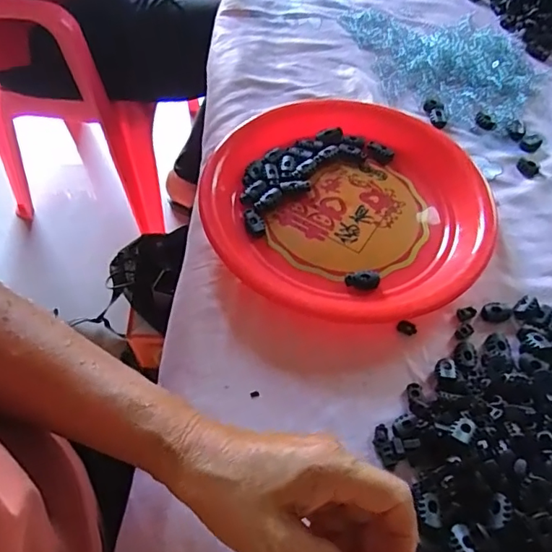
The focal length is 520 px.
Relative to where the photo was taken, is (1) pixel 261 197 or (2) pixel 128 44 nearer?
(1) pixel 261 197

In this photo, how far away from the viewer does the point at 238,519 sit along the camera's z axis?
0.870 ft

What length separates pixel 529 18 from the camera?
65.0 cm

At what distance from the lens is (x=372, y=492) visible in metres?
0.28

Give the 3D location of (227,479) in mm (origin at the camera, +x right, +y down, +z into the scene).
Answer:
(-25, 106, 272)

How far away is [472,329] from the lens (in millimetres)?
421

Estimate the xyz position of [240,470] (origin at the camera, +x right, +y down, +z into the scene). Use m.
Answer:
(-0.019, 0.103, 0.275)

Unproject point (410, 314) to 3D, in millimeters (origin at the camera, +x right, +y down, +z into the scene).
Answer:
(105, 30, 404)

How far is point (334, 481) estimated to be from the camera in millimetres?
273

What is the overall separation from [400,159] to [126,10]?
475 mm

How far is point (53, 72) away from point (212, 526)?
2.433 ft

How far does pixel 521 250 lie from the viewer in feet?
1.55

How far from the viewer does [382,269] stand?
449 mm

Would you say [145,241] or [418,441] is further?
[145,241]

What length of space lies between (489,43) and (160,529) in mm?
620

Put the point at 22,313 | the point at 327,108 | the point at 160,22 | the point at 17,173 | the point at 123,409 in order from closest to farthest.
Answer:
the point at 123,409
the point at 22,313
the point at 327,108
the point at 160,22
the point at 17,173

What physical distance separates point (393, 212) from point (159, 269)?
456 mm

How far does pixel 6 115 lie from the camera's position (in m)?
0.88

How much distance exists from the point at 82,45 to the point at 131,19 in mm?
78

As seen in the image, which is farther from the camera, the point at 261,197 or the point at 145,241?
the point at 145,241

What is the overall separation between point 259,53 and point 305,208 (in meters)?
0.25

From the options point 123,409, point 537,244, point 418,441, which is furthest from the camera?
point 537,244

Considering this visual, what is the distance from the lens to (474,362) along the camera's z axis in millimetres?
401
